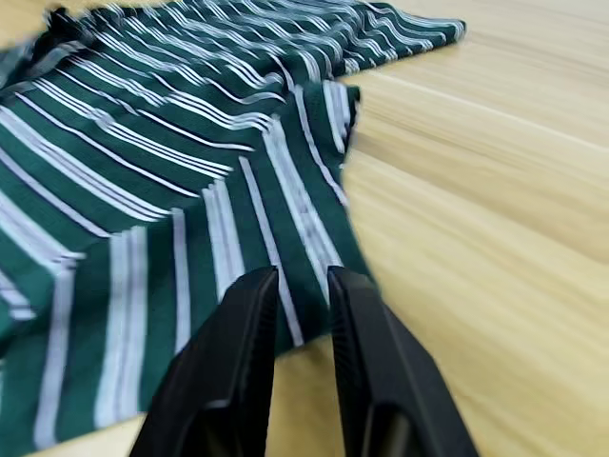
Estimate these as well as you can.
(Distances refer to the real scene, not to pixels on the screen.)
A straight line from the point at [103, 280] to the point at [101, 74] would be 199 millimeters long.
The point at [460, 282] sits 118 millimeters from the camera.
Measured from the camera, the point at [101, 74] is 226 millimeters away.
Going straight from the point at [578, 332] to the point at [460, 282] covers 43 millimeters.
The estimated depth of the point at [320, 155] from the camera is 159 millimeters.
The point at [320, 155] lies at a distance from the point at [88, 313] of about 129 millimeters.
